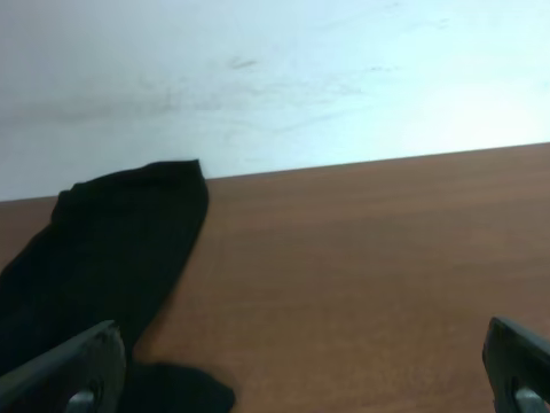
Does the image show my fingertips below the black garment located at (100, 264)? yes
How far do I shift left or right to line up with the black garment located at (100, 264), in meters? 0.239 left
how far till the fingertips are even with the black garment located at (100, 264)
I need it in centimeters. 28.3
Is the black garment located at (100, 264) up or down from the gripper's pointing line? down
